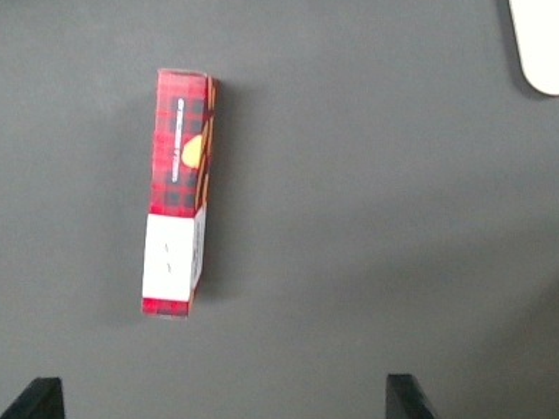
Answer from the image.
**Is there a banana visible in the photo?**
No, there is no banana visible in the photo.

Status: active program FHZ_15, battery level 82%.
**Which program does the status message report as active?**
FHZ_15

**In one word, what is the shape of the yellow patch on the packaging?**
Round

**How far is it from the box at column 178, row 191 over to the spot at pixel column 429, row 194? Report lengths in cm. Digits only.**
26.0

**Tell me the distance from the viewpoint to the box at column 178, row 191. Report lengths in cm. Digits only.**
46.7

**What depth would a depth sensor at the camera report for the spot at pixel column 17, row 208? Report lengths in cm. Digits only.**
56.2

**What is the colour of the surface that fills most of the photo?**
Grey

**Give me the depth of the spot at pixel column 429, row 194. Report lengths in cm. Digits only.**
57.1

